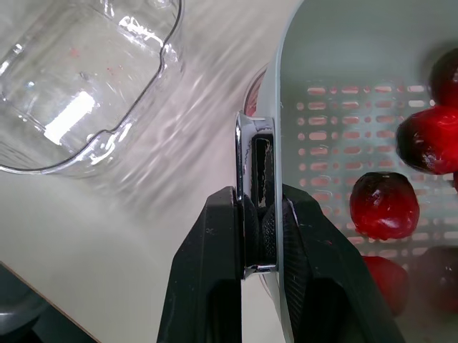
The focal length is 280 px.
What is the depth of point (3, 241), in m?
0.209
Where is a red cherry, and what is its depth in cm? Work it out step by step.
Position in the image: (382, 209)
Opposite edges: (384, 172), (384, 239)
Size in pixels = 239 - 172 = 67 px
True size ~ 3.3 cm
Depth = focal length * true size / size in pixels = 280 * 3.3 / 67 = 13.8 cm
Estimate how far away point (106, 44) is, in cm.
23.2
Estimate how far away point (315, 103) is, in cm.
14.6
